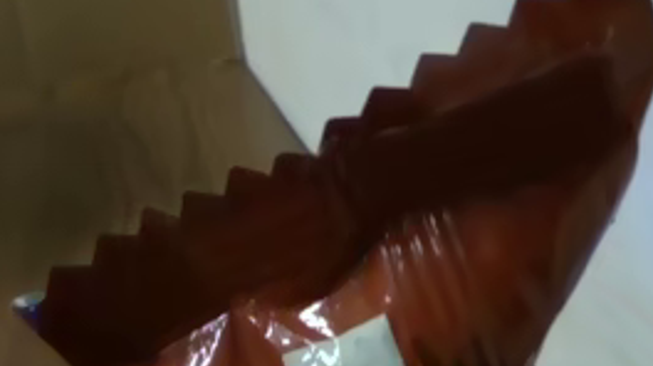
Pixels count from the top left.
distance from the spot at pixel (x=179, y=186) to the packet at (x=406, y=228)? I need it in millimetres.
562

distance from the spot at pixel (x=288, y=253) to the spot at pixel (x=436, y=157)? I need it in millimetres.
19

distance from the spot at pixel (x=367, y=258) to the spot at pixel (x=537, y=161)? I need it in millimetres.
20

distance from the spot at pixel (x=426, y=241) to the spot at pixel (x=211, y=58)? I need it in millimetres.
862

Need depth of the spot at pixel (x=367, y=258) from the camera. I need it in millimetres.
85

I need to know: is the spot at pixel (x=211, y=58) nearer the camera than the spot at pixel (x=426, y=241) is? Reply YES or NO.
NO.

Find the distance between the packet at (x=406, y=228) and the camera. I need it in millimetres.
83

Does the spot at pixel (x=179, y=186) lie farther from the camera than the spot at pixel (x=537, y=161)? Reply YES or NO.
YES.

